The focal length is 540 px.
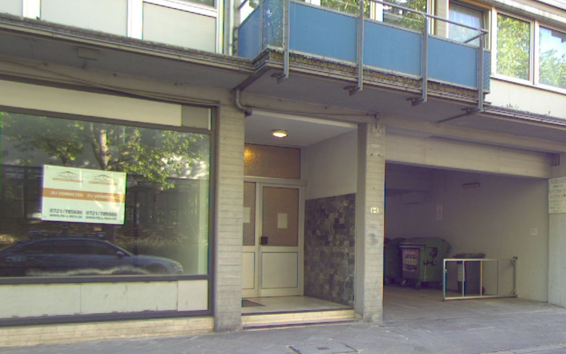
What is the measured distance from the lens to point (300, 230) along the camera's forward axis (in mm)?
11535

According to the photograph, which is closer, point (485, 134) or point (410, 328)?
point (410, 328)

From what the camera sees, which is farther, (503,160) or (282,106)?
(503,160)

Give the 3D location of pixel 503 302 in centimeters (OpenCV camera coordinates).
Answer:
(470, 255, 1090)

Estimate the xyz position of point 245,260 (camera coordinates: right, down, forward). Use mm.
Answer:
(-735, 1632, 11059)

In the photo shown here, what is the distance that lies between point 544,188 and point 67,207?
9924 millimetres

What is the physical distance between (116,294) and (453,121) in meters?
6.56

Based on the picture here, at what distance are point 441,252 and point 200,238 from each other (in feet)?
27.6

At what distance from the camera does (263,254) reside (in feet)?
36.8

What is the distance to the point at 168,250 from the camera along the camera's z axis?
37.1ft

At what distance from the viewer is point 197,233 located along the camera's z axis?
29.4ft

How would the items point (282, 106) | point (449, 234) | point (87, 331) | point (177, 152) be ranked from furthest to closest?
point (449, 234) → point (177, 152) → point (282, 106) → point (87, 331)

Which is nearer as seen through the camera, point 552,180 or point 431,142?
point 431,142

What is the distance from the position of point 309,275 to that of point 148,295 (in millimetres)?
4075

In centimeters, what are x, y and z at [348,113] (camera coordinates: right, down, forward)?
(114, -104, 935)

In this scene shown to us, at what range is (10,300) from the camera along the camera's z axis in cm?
740

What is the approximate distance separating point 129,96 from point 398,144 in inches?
192

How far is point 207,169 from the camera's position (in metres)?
8.51

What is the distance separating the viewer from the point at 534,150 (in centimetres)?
1184

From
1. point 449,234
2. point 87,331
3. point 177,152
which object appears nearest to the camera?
point 87,331

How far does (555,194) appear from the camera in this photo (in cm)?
1156

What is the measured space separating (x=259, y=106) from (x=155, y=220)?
5.05 meters

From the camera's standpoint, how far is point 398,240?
15938 mm
